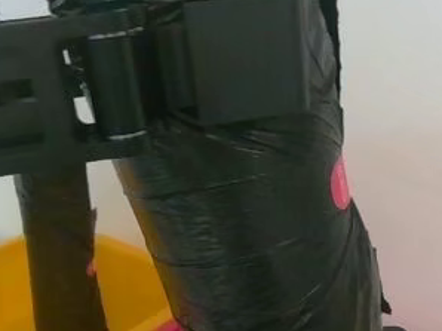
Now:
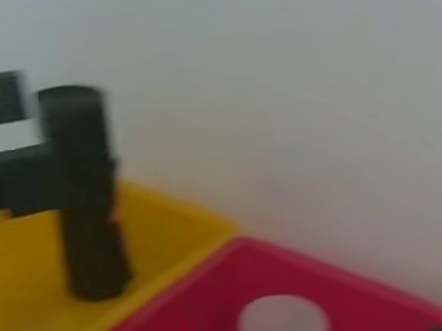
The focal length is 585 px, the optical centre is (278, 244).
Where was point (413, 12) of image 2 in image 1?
[391, 61]
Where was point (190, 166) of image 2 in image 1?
hidden
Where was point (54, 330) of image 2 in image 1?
out of view
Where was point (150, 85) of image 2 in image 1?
hidden
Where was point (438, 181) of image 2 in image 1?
[421, 230]
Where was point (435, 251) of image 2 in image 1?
[421, 303]
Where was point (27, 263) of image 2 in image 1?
out of view
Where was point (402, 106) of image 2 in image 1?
[383, 153]
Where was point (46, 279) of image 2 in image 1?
out of view
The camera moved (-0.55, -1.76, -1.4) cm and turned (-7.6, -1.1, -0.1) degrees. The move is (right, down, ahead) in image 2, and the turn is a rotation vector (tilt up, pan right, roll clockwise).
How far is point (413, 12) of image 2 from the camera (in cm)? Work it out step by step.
Same point in image 1: (391, 61)
Lens distortion: small
Corrected for the turn = (391, 61) rotated by (7.6, 1.1, 0.1) degrees = (409, -29)
Shift in y = -29 − 12 = -41 px
Pixels from centre = -29 − 244 = -273 px
Depth = (focal length × move down − pixels from centre × move ahead) / shift = (585 × (-1.76) − (-273) × (-1.4)) / (-41) = (-1029.6 − 382.2) / (-41) = -1411.8 / (-41) = 34.4 cm
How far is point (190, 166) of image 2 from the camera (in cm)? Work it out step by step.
Same point in image 1: hidden, so can't triangulate
Depth ≈ 50.2 cm
